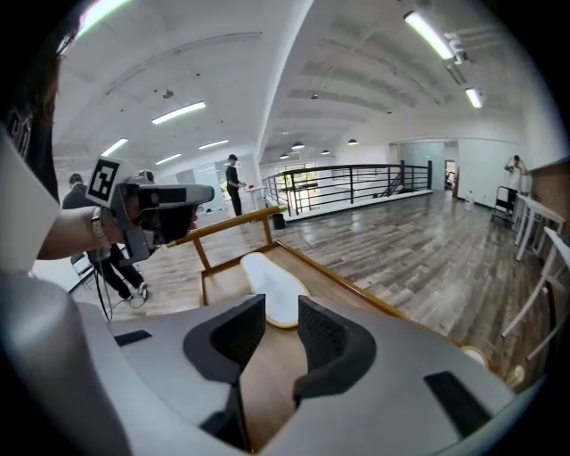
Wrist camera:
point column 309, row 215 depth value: 275 cm
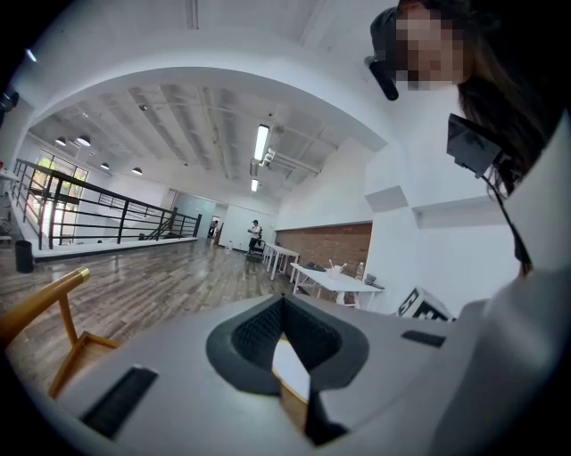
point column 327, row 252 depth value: 227 cm
